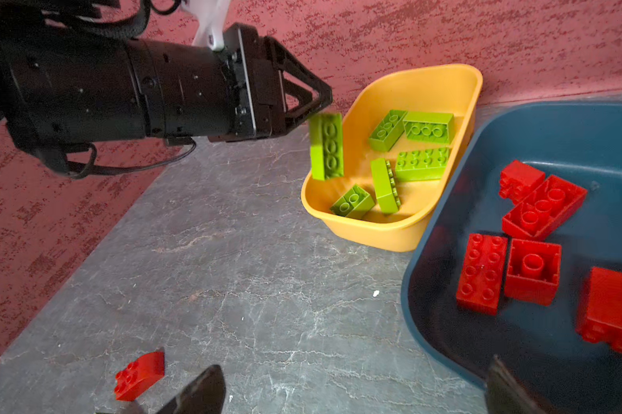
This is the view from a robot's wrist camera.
Do you know how wide the small red lego near <138, 377> is? A rough figure will do. Don't use digits.
Thirty-six millimetres
If you stretched a string from the small red lego near <138, 377> straight to the yellow container near <440, 87>, how long would it be? A rough figure will do. Don't use digits.
Five hundred nine millimetres
Guess how far the small red lego near <138, 377> is from the lens. A rough figure will do. Don't use digits.
Three hundred fourteen millimetres
If I'm looking through this camera, how far away is the yellow container near <440, 87>? A rough figure will do. Don't use digits.
Three hundred sixty-one millimetres
